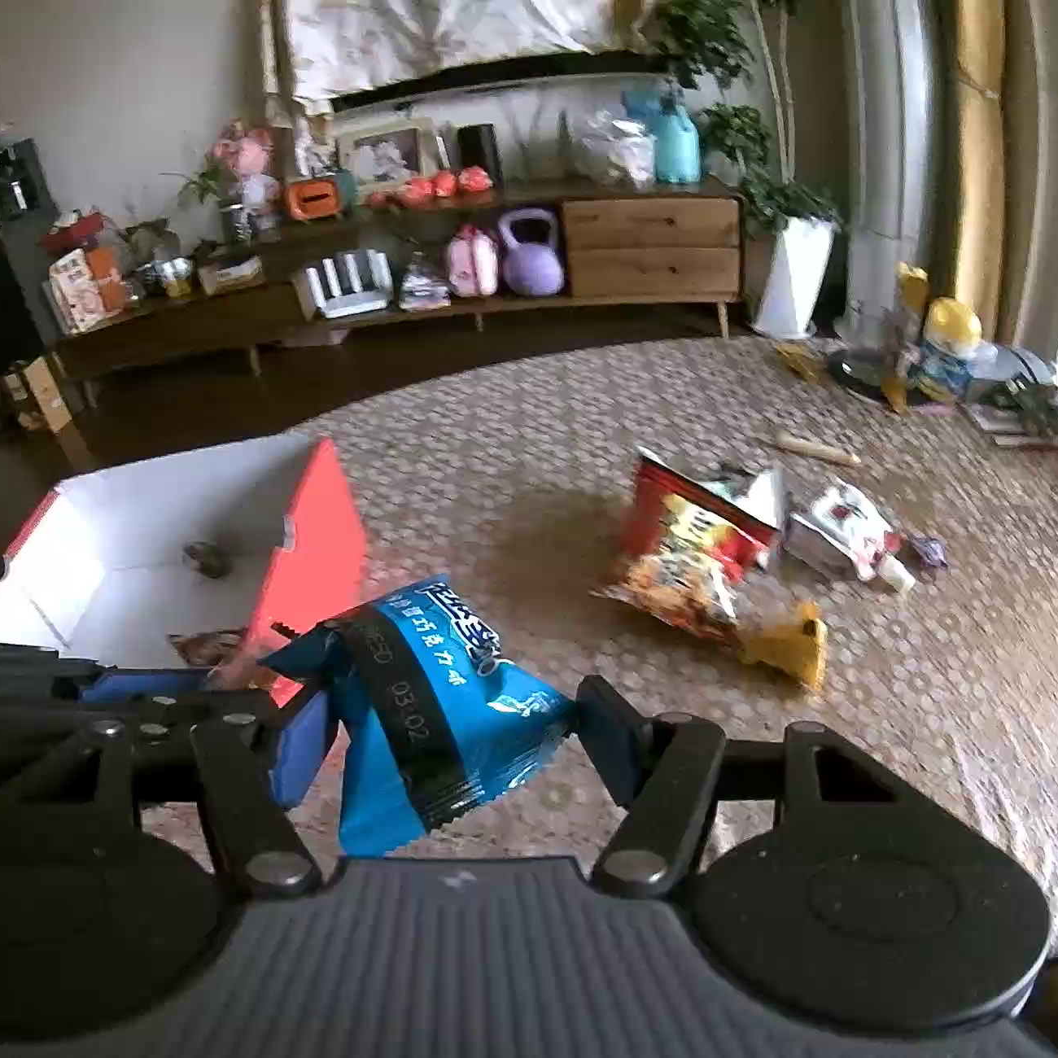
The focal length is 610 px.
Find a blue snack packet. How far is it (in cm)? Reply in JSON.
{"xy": [448, 725], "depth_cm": 12.1}
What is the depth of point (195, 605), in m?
0.470
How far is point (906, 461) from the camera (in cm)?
45.0
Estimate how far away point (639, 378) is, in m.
0.616
